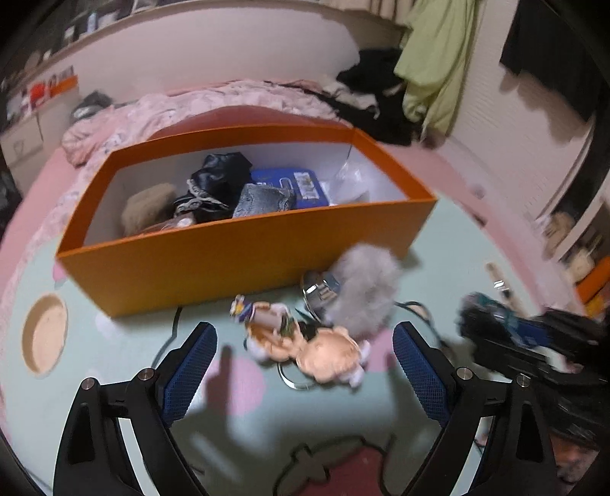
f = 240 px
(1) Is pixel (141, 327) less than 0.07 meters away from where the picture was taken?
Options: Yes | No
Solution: No
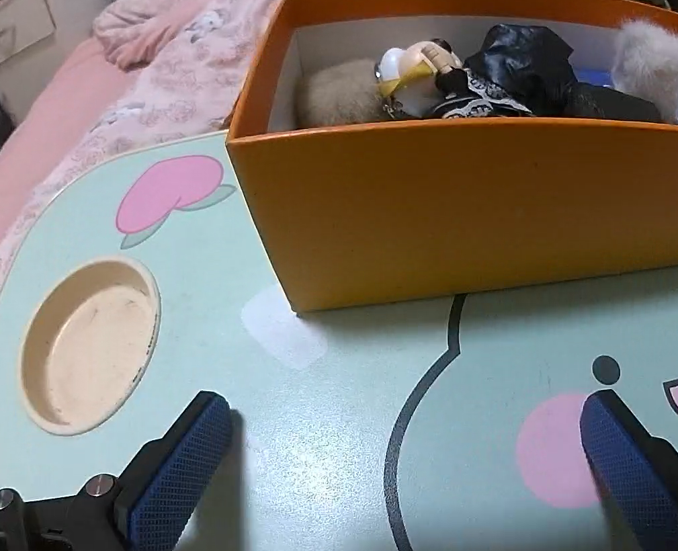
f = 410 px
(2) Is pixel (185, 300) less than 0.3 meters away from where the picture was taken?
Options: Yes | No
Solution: Yes
